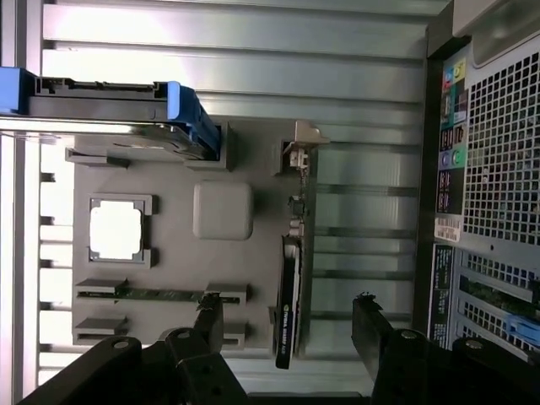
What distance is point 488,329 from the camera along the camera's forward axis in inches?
9.70

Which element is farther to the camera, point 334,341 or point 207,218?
point 334,341

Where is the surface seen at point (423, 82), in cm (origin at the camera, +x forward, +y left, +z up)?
(30.1, -14.2, 11.4)

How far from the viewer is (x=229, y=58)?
30.0 centimetres

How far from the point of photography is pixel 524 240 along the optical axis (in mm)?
197

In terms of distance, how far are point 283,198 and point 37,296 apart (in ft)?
0.808

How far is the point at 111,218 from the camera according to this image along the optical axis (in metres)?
0.282

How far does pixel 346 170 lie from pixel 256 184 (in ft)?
0.273

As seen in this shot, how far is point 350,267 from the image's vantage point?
1.017 feet

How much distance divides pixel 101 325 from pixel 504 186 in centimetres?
32.8

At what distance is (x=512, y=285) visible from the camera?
21.3 cm

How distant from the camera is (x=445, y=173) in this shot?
0.280 meters

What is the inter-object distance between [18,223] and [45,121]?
0.679 feet

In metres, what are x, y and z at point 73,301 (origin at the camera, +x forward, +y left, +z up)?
(0.273, 0.162, -0.079)

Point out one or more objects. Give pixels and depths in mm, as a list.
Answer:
- square processor [116,230]: 283 mm
- RAM stick [143,294]: 284 mm
- gpu [289,286]: 227 mm

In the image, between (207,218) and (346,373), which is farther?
(346,373)

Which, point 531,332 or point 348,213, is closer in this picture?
point 531,332

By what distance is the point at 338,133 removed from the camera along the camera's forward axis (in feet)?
0.998
